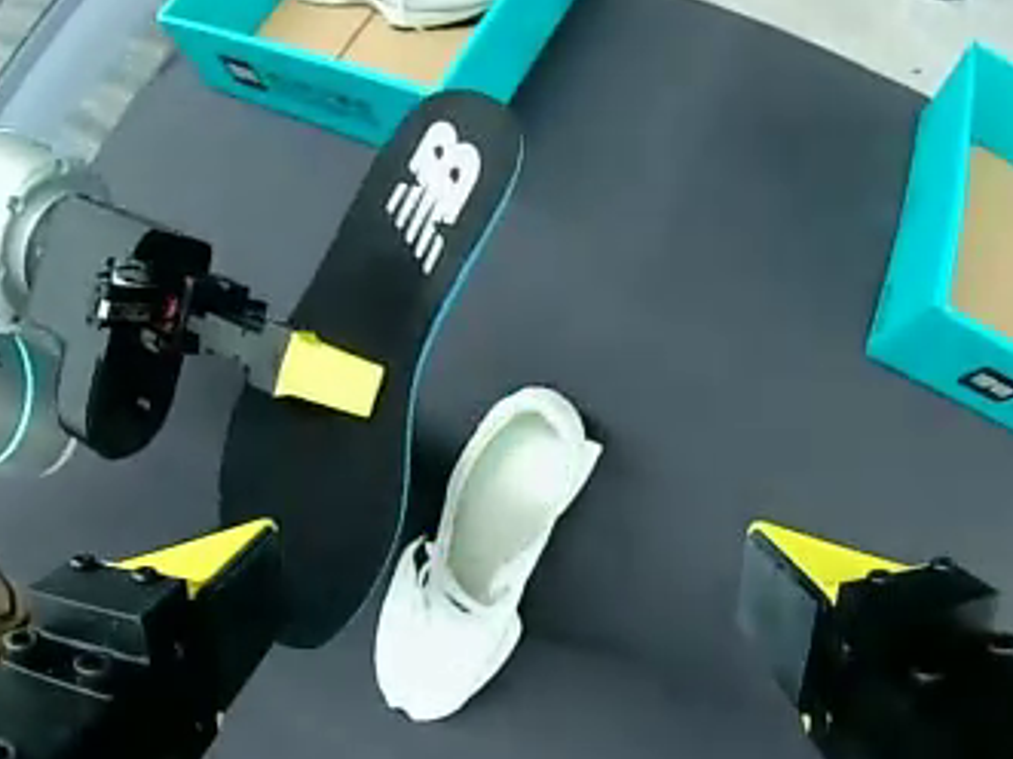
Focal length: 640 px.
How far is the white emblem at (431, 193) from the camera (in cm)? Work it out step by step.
True span ≈ 4.8 cm
Endpoints: (407, 242), (459, 138)
Span in pixels = √((459 − 407)² + (242 − 138)²) = 116 px
Depth = focal length × true span / span in pixels = 640 × 4.8 / 116 = 26.5 cm
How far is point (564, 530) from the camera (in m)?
0.512
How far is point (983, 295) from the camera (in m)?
0.527
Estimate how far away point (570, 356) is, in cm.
55.7
